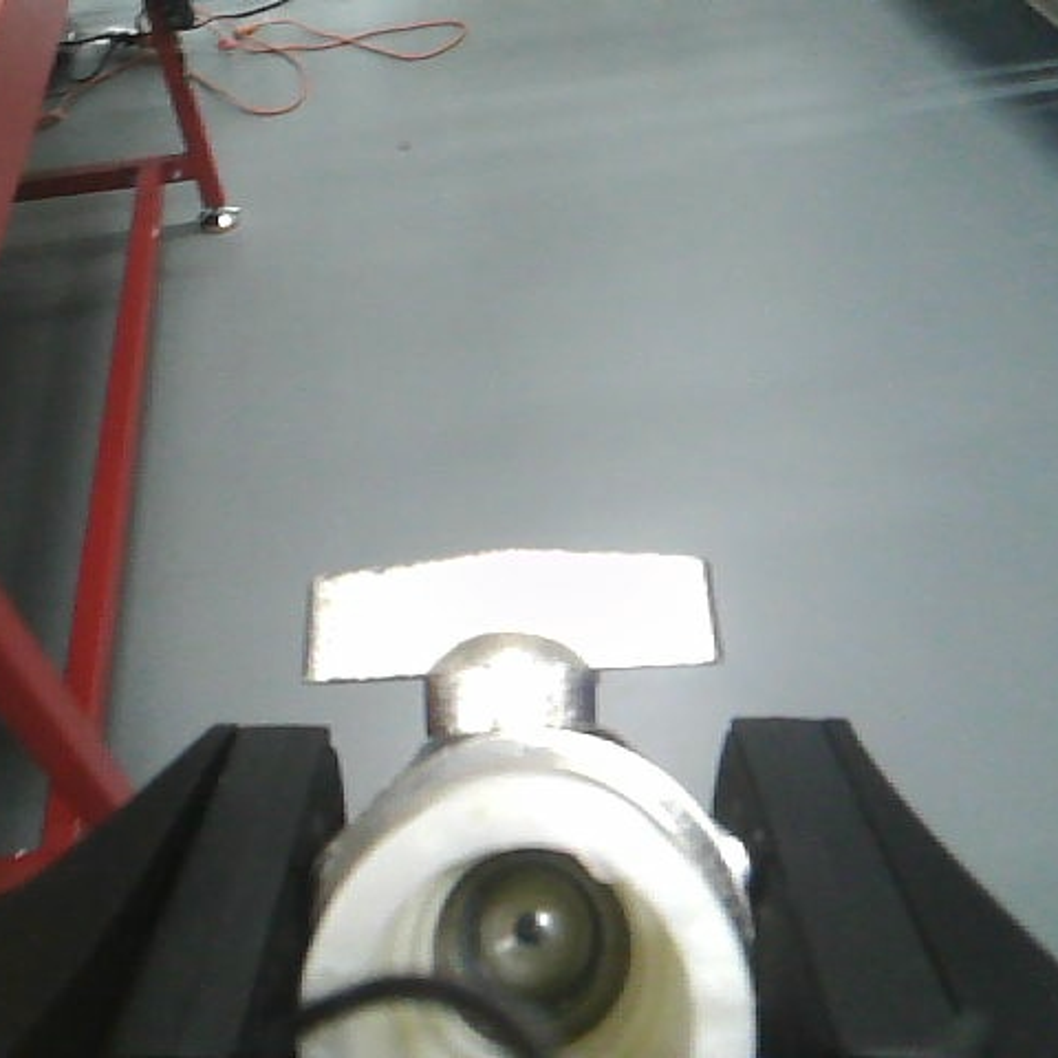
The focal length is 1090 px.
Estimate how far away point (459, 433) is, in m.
1.655
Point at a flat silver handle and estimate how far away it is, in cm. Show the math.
Position in the image: (514, 618)
Edge pixels: (309, 621), (712, 602)
Span in the image = sqrt((712 - 309)^2 + (621 - 602)^2) = 403 px
Physical span ≈ 9.2 cm
Depth = focal length * physical span / span in the image = 1090 * 9.2 / 403 = 24.9 cm
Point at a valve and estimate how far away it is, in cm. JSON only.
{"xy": [538, 880], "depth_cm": 12.5}
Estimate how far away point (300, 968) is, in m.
0.111
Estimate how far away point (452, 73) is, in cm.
239.8
